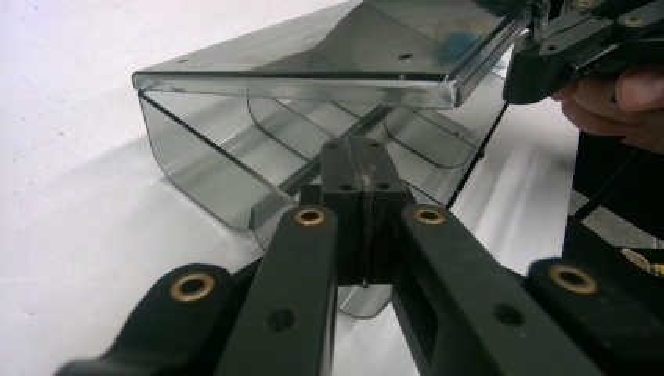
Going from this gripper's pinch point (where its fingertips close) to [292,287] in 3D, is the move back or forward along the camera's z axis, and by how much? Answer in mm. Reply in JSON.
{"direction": "back", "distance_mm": 63}

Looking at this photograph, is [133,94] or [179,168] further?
[133,94]

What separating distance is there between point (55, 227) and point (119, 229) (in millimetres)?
23

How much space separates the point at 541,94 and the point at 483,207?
0.289ft

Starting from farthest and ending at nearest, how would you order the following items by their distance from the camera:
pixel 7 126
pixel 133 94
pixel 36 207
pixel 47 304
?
pixel 133 94
pixel 7 126
pixel 36 207
pixel 47 304

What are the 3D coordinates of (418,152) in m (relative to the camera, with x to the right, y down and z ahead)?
(0.056, -0.023, 0.221)

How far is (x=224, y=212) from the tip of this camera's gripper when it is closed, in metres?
0.068

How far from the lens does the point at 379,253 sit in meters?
0.068

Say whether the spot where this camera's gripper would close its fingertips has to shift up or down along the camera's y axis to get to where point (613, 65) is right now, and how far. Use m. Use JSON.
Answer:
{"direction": "up", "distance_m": 0.046}

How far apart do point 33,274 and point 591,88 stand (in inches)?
10.75

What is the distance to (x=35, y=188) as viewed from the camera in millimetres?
143

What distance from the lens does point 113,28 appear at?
23.3 cm

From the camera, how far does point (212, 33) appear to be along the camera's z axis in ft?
0.850

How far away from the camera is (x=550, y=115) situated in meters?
0.318

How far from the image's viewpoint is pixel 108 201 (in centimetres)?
14.8

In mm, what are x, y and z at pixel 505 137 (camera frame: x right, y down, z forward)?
(138, -41, 270)

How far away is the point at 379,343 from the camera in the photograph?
138mm

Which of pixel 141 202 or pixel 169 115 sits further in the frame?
pixel 141 202

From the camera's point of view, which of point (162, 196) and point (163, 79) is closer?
point (163, 79)

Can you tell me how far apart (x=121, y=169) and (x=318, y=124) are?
0.113 metres

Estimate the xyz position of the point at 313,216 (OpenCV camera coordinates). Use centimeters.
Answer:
(-0.3, 0.5, 6.2)

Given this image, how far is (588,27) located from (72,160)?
22.7 cm

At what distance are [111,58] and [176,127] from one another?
12.8 centimetres

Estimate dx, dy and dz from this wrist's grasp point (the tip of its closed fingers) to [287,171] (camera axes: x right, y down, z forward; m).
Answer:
(-0.029, -0.004, 0.078)

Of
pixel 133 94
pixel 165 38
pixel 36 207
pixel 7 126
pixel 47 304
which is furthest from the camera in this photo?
pixel 165 38

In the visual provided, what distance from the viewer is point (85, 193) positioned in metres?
0.147

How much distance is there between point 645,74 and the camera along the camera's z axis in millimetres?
144
